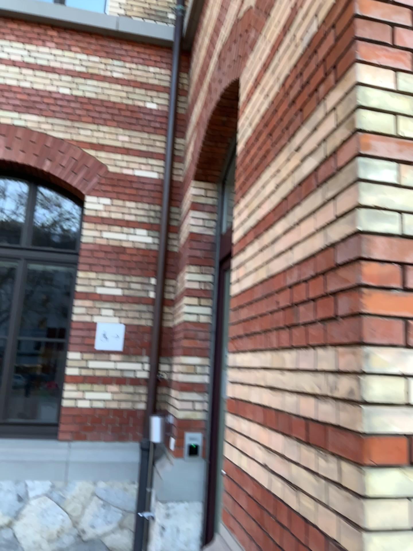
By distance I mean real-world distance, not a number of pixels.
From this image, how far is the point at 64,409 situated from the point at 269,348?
3.07 metres

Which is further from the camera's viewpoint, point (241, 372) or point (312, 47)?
point (241, 372)

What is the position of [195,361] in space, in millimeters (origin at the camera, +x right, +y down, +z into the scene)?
(-81, 748, 3740)

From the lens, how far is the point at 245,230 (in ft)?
7.32

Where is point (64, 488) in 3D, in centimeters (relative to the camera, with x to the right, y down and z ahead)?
(-122, 189, 397)

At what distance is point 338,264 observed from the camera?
1284mm

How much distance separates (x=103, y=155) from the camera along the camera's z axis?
187 inches

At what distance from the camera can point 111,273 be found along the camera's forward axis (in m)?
4.53

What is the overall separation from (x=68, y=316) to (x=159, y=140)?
81.5 inches

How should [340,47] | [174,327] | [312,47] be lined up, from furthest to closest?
[174,327] > [312,47] > [340,47]

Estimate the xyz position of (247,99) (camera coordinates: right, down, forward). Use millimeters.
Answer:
(219, -895, 2414)

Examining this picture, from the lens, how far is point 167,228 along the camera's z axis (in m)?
4.63

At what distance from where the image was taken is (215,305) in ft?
13.0

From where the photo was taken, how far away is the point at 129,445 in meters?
4.19

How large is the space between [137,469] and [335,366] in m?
3.33

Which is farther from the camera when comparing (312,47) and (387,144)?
(312,47)

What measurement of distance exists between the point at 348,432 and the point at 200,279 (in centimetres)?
281

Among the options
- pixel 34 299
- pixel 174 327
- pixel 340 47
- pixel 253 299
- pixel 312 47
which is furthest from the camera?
pixel 34 299

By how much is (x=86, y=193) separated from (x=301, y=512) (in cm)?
389

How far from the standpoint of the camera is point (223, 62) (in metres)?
3.17

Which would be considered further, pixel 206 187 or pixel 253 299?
pixel 206 187

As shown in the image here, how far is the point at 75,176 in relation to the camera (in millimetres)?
4652

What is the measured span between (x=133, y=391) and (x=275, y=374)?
2.97 meters
